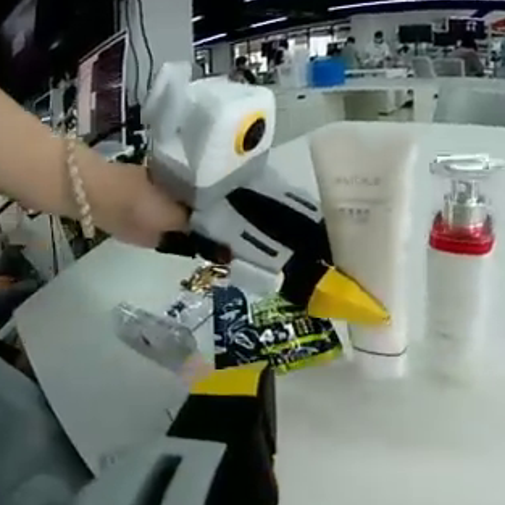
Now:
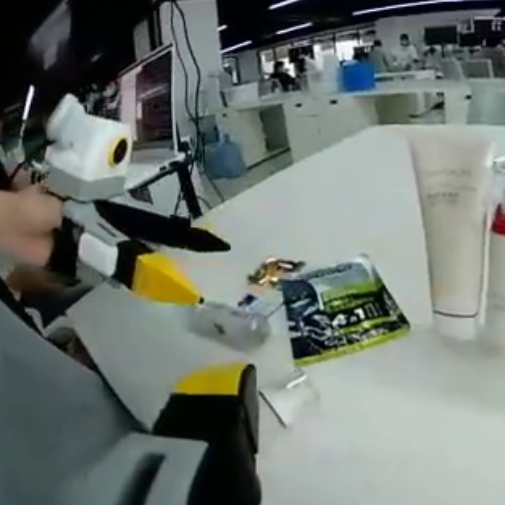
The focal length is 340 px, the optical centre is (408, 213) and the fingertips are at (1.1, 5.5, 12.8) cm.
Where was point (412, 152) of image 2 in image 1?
[313, 155]
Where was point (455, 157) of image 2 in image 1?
[366, 161]
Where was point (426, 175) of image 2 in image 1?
[333, 182]
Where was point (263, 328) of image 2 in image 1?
[188, 342]
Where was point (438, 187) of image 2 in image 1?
[346, 198]
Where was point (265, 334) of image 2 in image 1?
[189, 349]
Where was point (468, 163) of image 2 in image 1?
[381, 169]
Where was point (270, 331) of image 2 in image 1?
[194, 346]
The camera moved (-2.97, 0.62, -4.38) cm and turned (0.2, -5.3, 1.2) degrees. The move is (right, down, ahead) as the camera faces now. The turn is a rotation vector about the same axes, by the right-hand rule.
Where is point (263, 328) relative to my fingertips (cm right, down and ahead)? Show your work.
Same point in image 1: (188, 342)
Lens distortion: too large to triangulate
Depth by eye ≈ 30.5 cm
Right of the camera ≈ -14.5 cm
Down from the camera ≈ 11.5 cm
Offset = (right, down, depth) − fingertips = (-14.5, 11.5, 30.5) − (1.1, 5.5, 12.8) = (-15.6, 6.0, 17.7) cm
Between the fingers? no
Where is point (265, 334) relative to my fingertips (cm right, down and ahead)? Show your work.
Same point in image 1: (189, 349)
Lens distortion: too large to triangulate
Depth by eye ≈ 30.7 cm
Right of the camera ≈ -14.5 cm
Down from the camera ≈ 12.3 cm
Offset = (right, down, depth) − fingertips = (-14.5, 12.3, 30.7) − (1.1, 5.5, 12.8) = (-15.6, 6.8, 17.9) cm
Between the fingers? no
